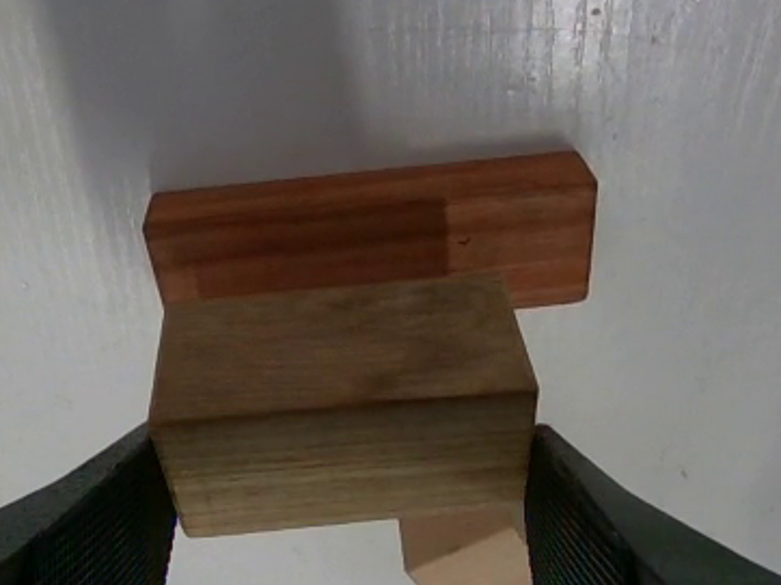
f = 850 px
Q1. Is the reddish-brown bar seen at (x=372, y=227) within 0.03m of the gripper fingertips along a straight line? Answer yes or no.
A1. No.

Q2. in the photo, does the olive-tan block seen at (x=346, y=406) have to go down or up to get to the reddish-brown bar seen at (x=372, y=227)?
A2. Up.

